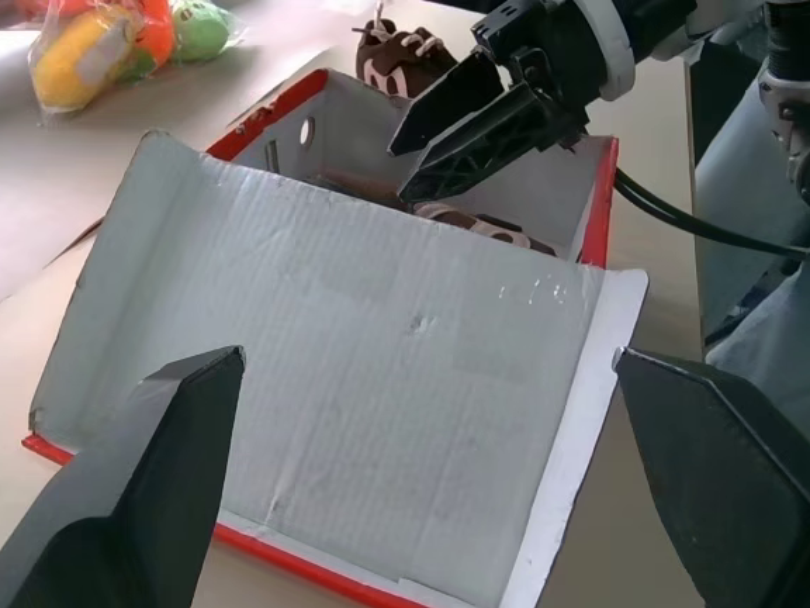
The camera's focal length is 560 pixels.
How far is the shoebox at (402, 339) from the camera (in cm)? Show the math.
True size ≈ 21.3 cm
Edge pixels: (103, 226), (604, 416)
Size in the image = √((604 - 103)² + (416 - 226)²) = 536 px
Depth = focal length · true size / size in the image = 560 · 21.3 / 536 = 22.3 cm
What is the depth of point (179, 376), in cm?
8.1
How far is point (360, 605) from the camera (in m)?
0.200
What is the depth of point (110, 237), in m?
0.235
